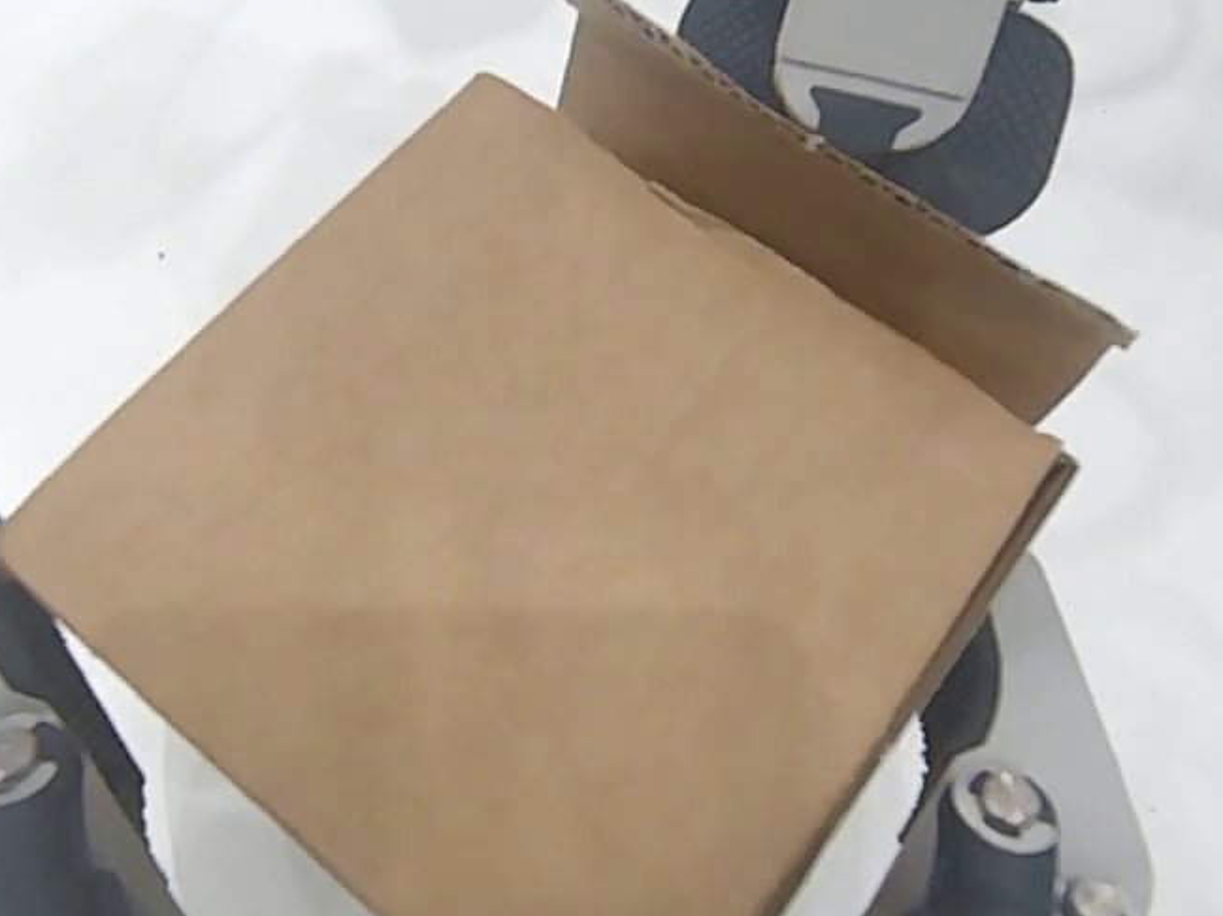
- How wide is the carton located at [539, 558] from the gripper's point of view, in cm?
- 8.5 cm
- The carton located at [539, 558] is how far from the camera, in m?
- 0.093 m
